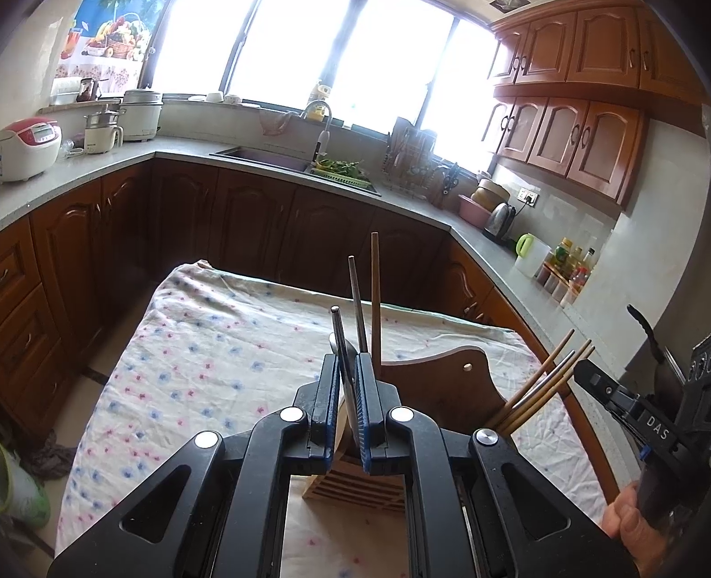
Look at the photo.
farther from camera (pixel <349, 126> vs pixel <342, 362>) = Pixel <349, 126>.
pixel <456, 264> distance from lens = 1.108m.
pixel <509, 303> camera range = 0.766m.
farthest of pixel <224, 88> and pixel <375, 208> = Pixel <224, 88>.
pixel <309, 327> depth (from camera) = 0.414m.
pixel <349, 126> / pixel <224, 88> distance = 0.909m.
